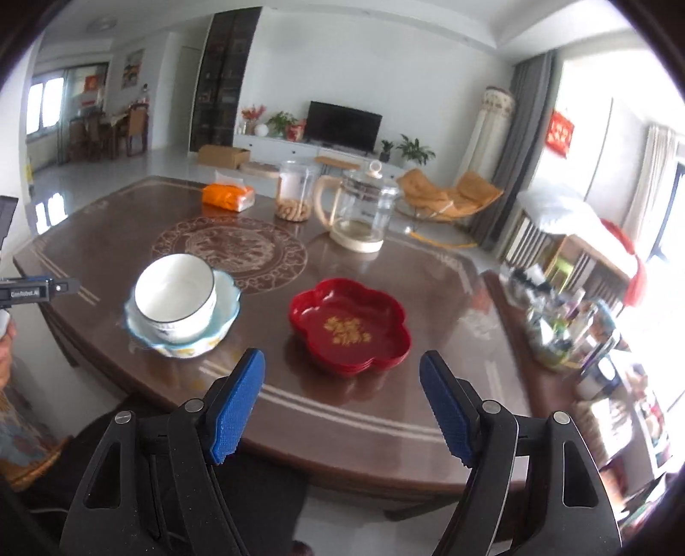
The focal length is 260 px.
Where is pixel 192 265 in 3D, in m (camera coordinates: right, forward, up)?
(-0.200, 0.320, 0.024)

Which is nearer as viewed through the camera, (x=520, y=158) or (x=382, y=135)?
(x=520, y=158)

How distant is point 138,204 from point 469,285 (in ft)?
3.318

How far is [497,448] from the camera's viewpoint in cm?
5.3

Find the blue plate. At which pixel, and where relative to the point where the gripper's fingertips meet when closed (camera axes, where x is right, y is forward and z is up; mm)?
(225, 299), offset (-165, 228, 13)

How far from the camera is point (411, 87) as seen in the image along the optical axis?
2.282m

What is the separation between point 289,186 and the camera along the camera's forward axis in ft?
2.180

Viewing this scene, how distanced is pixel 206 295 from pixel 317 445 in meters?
0.226

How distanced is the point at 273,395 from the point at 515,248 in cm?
246.2

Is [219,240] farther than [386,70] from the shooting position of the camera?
No

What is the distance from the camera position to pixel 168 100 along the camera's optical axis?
2.978m

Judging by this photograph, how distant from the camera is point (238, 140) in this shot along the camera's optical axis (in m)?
2.819

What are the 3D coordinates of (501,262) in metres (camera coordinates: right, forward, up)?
(1.583, 2.216, 0.203)

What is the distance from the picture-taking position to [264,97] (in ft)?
8.559

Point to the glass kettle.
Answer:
(359,210)

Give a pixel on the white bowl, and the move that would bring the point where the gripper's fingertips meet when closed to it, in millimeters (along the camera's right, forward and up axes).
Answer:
[175, 294], offset (-218, 175, 21)

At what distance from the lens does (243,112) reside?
268.5 centimetres

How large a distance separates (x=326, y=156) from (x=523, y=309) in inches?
104.23

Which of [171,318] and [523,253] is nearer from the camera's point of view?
[171,318]

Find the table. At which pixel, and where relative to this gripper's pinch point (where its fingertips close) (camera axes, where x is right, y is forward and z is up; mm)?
[385,410], offset (60, 187, -132)

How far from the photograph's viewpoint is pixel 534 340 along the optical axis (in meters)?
0.554
